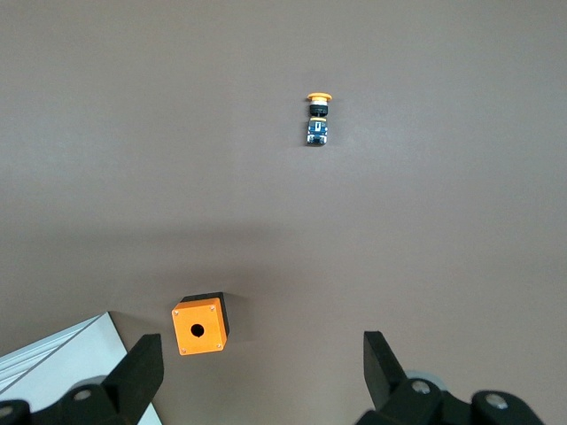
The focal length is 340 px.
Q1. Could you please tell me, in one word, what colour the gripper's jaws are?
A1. Black

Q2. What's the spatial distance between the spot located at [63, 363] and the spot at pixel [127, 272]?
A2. ~6.8 inches

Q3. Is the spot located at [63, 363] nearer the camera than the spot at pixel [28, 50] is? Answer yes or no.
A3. yes

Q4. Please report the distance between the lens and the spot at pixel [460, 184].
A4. ~22.6 inches

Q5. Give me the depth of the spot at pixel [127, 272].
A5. ~23.7 inches

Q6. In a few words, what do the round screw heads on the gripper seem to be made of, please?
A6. Shiny metal

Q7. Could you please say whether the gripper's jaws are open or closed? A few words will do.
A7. Open, spread apart

